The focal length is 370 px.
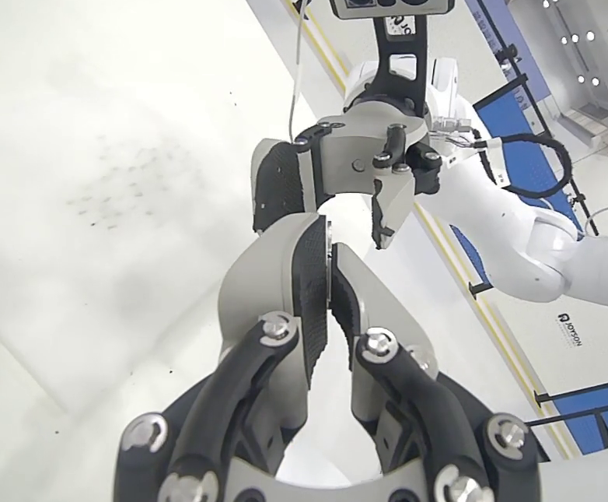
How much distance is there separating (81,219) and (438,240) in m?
3.710

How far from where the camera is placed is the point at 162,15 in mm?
453

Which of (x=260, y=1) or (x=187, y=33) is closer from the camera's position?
(x=187, y=33)

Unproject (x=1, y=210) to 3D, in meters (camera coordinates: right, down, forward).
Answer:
(-0.196, -0.026, 0.248)

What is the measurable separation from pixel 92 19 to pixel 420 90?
1.079ft

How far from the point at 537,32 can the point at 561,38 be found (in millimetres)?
441

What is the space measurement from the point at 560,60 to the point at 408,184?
8.462 metres

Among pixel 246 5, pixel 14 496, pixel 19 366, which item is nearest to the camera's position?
pixel 14 496

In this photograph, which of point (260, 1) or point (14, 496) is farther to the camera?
point (260, 1)

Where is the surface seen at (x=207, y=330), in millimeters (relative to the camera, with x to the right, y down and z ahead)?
(-85, 71, 338)

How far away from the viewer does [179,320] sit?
319 millimetres

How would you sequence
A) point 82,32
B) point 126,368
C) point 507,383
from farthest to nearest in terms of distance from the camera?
1. point 507,383
2. point 82,32
3. point 126,368

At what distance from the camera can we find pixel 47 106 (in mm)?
298

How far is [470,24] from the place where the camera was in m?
2.623

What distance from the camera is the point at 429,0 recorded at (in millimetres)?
183

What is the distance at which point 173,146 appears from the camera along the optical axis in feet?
1.265

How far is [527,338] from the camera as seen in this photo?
3.856m

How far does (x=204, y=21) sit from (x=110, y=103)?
0.264 meters

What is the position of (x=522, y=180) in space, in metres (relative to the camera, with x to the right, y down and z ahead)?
(1.922, -0.626, 3.116)

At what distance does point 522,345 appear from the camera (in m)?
3.914

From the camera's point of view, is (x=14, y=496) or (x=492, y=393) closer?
(x=14, y=496)

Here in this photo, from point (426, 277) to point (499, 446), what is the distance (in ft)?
10.576

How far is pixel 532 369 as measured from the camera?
399.4 centimetres
